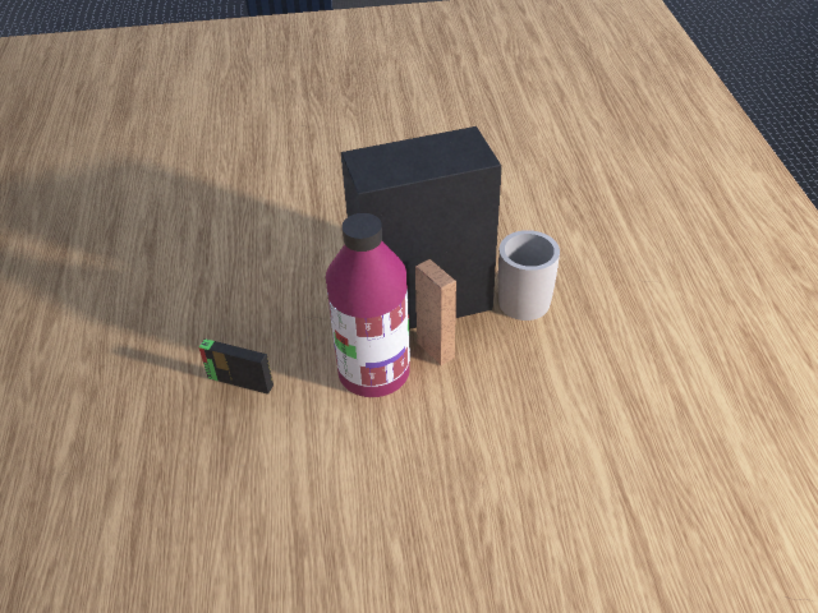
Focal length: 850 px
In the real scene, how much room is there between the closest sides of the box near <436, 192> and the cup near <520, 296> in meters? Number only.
0.005
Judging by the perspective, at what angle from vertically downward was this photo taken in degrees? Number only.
45
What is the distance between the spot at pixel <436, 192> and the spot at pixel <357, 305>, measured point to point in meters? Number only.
0.115
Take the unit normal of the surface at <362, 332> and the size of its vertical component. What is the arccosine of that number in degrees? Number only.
90
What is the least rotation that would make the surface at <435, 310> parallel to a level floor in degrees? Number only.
90
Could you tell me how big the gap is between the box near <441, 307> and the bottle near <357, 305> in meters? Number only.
0.017
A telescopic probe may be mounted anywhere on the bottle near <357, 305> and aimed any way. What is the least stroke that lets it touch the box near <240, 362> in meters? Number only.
0.057
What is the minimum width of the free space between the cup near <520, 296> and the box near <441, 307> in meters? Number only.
0.070
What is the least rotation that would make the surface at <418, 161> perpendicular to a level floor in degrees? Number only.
90
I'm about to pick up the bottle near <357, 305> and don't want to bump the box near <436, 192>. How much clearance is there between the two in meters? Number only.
0.005
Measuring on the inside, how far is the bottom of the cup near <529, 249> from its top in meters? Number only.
0.060
